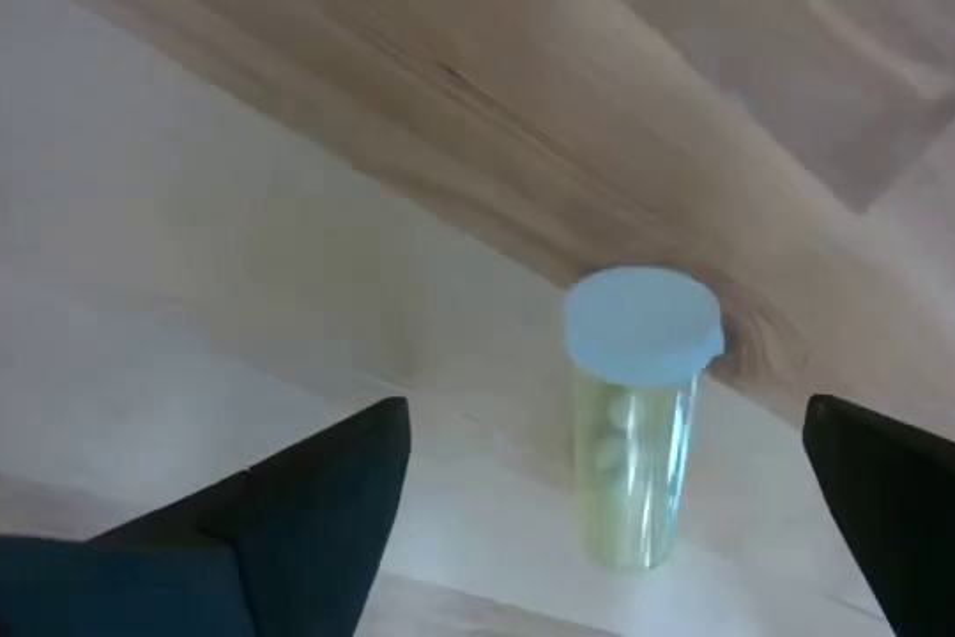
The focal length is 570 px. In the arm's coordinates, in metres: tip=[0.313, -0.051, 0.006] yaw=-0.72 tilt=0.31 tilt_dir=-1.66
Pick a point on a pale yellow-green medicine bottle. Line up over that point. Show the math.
Pale yellow-green medicine bottle: at (634, 450)
Going straight down, the gripper lands at: (597, 393)
Offset right in the picture ≈ 0.009 m
Offset up in the picture ≈ -0.018 m
Picture right, in the arm's axes = (cos(yaw), sin(yaw)) = (cos(-0.72), sin(-0.72)) = (0.752, -0.659)
Picture up, in the arm's axes = (-sin(yaw), cos(yaw)) = (0.659, 0.752)
Move = offset right * picture right + offset up * picture up = 0.009 * (0.752, -0.659) + (-0.018) * (0.659, 0.752) = (-0.005, -0.019) m
New position = tip + move = (0.313, -0.051) + (-0.005, -0.019) = (0.308, -0.070) m
Length of the move = sqrt((-0.005)^2 + (-0.019)^2) = 0.01965 m
Lined up before the move (within 0.02 m)? 0.01965 < 0.02, so yes
